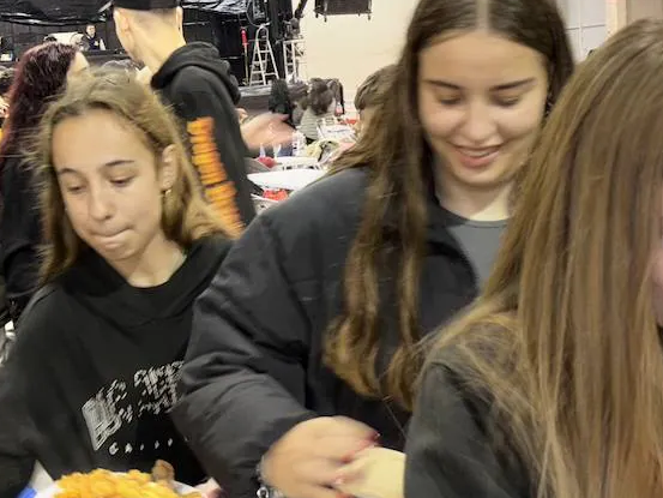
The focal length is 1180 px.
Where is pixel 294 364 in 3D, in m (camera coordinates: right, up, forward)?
(-0.05, -0.14, 1.44)

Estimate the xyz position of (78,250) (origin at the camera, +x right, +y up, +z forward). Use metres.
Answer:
(-0.36, 0.00, 1.67)

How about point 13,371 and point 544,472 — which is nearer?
point 544,472

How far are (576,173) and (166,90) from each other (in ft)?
7.10

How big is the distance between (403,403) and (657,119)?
23.2 inches

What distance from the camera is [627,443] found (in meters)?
0.83

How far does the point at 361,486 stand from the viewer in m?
1.10

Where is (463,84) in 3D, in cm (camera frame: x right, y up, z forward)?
(15, 19, 136)

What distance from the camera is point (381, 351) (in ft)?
4.51

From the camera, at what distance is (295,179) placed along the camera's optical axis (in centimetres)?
627

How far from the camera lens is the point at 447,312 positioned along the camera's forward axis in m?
1.37

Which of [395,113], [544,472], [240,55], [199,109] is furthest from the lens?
[240,55]

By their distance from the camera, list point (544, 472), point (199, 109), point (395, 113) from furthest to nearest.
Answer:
point (199, 109), point (395, 113), point (544, 472)

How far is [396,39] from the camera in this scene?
5.08 ft

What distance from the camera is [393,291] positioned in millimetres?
1378

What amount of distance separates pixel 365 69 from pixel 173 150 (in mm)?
17049

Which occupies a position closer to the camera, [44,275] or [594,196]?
[594,196]

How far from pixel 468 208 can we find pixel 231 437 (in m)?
0.39

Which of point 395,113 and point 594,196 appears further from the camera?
point 395,113

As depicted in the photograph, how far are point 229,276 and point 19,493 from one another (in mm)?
413

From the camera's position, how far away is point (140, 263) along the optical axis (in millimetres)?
1689

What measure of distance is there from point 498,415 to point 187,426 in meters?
0.64

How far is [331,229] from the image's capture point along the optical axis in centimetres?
143
